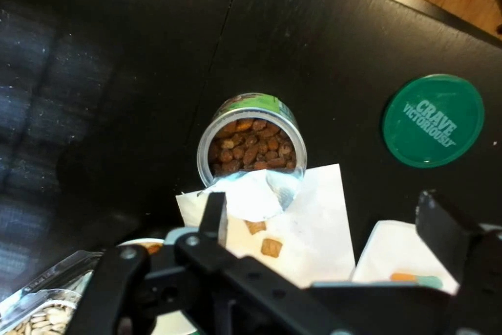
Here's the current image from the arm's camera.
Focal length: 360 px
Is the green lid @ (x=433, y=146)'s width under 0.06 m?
no

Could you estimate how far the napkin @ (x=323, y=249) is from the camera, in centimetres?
38.1 cm

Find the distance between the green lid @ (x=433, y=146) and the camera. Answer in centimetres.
33.1 cm

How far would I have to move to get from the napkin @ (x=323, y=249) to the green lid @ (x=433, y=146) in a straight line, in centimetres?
15.0 cm

